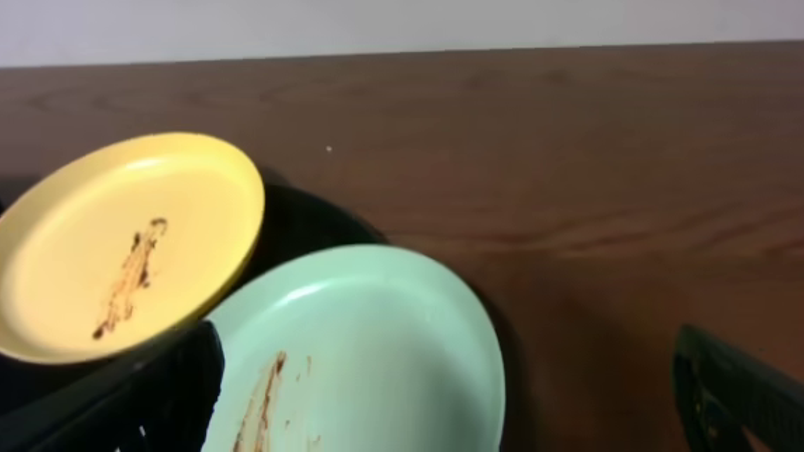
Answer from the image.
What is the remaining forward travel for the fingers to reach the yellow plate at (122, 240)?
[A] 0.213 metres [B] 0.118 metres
[A] 0.213 metres
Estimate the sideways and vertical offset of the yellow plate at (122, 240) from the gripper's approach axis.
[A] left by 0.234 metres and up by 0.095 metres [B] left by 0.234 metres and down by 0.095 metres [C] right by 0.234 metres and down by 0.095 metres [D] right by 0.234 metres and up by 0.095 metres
[B] left by 0.234 metres and down by 0.095 metres
